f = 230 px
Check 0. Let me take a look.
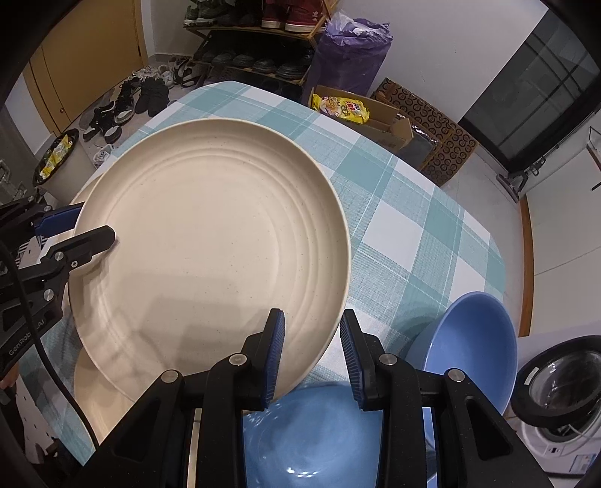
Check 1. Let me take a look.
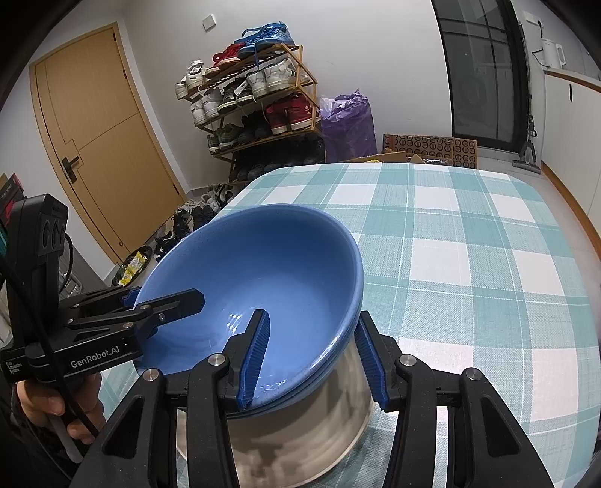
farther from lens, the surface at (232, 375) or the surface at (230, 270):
The surface at (230, 270)
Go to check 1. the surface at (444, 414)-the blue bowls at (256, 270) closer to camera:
The surface at (444, 414)
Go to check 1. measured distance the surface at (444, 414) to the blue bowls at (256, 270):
21.5 centimetres
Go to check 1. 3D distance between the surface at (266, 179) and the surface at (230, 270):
41.7 centimetres
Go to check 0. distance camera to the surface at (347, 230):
13.7 centimetres
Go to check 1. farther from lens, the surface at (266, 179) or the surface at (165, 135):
The surface at (165, 135)
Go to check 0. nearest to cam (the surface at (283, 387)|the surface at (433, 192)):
The surface at (283, 387)
